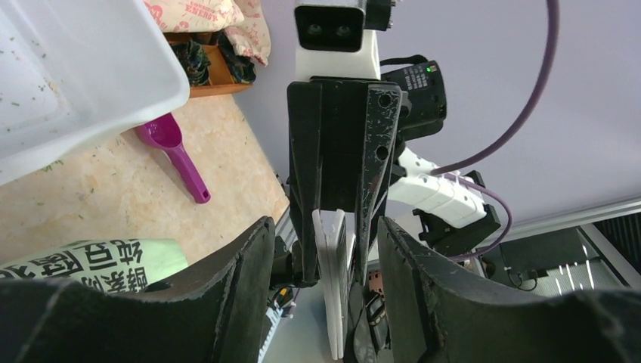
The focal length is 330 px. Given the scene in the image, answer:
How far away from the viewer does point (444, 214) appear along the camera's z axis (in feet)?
1.52

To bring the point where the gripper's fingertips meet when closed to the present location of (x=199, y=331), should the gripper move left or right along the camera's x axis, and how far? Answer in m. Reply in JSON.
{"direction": "left", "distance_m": 0.024}

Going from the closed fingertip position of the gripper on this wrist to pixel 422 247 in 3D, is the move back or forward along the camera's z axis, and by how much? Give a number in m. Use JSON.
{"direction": "back", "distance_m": 0.044}

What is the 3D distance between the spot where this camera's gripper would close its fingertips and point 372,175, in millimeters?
69

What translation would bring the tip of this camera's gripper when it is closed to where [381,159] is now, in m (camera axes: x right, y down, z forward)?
(0.036, -0.033, 0.062)

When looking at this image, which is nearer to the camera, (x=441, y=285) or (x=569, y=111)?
(x=441, y=285)

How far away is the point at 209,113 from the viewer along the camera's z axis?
0.69 m

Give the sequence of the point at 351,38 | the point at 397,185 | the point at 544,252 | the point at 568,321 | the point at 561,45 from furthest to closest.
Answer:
the point at 544,252, the point at 561,45, the point at 397,185, the point at 351,38, the point at 568,321

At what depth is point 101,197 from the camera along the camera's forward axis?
429mm

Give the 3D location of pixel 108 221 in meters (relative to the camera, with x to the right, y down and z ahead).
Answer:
(-0.288, 0.052, 0.428)

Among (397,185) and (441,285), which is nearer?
(441,285)

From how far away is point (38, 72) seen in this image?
40.3cm

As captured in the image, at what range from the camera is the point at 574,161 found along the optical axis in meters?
0.73

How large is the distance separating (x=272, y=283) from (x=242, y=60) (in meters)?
0.49

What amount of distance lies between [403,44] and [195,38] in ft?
1.45

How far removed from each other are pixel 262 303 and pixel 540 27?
30.84 inches

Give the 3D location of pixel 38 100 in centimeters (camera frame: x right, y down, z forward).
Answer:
(-35.0, -9.8, 39.3)

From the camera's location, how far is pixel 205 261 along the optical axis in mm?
91

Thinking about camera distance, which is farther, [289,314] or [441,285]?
[289,314]

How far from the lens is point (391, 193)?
40.4 cm

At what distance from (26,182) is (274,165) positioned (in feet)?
1.90

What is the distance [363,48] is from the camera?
0.697ft

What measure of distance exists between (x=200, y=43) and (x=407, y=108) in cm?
51.8

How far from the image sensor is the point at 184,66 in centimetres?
57.8

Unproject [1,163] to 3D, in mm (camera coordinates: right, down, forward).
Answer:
(-225, -12, 225)

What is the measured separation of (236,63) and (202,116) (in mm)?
149

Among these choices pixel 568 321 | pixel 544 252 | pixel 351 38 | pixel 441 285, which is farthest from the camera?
pixel 544 252
